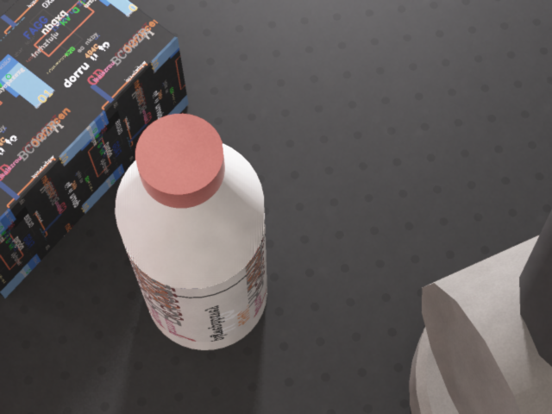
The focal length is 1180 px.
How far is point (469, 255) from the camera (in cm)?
55.4
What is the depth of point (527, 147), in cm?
57.4
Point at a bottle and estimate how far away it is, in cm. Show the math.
Location: (195, 233)
Edges: (121, 235), (264, 229)
Span in the image = sqrt((264 - 121)^2 + (235 - 229)^2) = 143 px
True span ≈ 5.4 cm
Distance from the camera = focal length * true span / span in the image = 1180 * 5.4 / 143 = 44.6 cm
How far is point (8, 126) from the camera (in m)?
0.503
